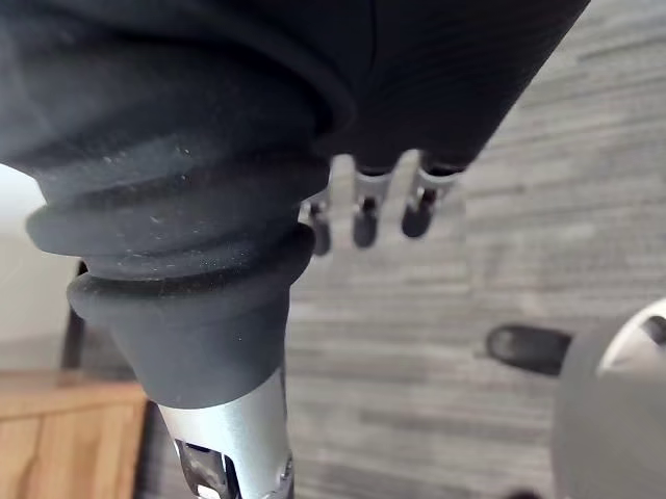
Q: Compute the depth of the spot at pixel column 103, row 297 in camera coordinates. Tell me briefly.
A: I'd estimate 69 millimeters.
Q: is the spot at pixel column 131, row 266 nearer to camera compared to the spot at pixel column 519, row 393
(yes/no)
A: yes
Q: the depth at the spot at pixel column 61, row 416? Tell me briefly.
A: Its depth is about 484 millimeters.
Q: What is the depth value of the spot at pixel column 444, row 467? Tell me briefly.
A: Approximately 490 millimeters.
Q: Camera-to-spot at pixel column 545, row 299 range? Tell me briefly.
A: Depth: 482 millimeters.
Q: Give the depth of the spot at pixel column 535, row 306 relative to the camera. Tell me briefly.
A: Approximately 485 millimeters.
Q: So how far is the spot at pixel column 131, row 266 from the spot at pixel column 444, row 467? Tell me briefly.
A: I'd say 576 millimeters.
